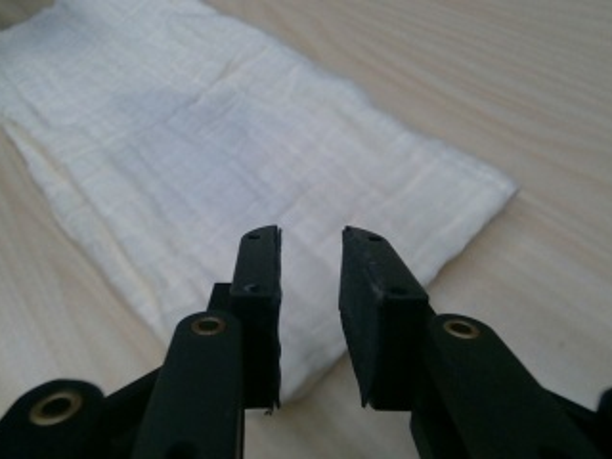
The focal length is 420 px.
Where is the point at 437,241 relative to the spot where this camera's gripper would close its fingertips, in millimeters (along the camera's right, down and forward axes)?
(52, -4, 54)

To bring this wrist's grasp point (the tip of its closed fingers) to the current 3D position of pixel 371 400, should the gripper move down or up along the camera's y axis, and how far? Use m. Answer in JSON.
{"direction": "down", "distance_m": 0.023}

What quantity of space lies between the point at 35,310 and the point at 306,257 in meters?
0.112

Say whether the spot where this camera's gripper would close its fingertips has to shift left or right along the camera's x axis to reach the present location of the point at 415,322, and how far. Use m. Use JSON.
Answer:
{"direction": "right", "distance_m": 0.020}

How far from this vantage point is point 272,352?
7.6cm

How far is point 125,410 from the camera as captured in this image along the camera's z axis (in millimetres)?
60

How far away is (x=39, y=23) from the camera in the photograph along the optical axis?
0.265 m

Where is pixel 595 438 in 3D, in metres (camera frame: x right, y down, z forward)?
(0.039, 0.029, 0.060)

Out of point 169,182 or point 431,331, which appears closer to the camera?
point 431,331

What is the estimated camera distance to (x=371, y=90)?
0.698 feet

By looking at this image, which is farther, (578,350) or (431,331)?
(578,350)

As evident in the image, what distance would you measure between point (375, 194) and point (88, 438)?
0.148 meters

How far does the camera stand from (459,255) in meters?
0.164

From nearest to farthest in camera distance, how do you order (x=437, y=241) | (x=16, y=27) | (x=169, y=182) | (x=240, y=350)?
(x=240, y=350) < (x=437, y=241) < (x=169, y=182) < (x=16, y=27)

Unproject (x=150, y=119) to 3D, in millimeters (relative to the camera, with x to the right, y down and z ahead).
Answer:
(-81, -58, 210)

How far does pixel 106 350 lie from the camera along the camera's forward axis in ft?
0.487

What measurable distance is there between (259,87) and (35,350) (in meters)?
0.161

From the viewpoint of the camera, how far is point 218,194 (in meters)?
0.184

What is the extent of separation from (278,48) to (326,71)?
34 millimetres

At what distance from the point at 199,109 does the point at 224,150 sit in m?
0.032

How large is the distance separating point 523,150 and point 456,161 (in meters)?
0.029

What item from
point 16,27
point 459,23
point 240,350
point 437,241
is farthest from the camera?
point 16,27

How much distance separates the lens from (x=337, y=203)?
17.8 cm

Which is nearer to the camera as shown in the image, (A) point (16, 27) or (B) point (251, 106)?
(B) point (251, 106)

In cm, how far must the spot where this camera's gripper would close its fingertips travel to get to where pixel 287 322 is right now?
4.7

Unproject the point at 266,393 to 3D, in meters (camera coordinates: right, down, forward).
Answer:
(-0.008, 0.031, 0.078)

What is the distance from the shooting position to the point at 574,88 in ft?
0.677
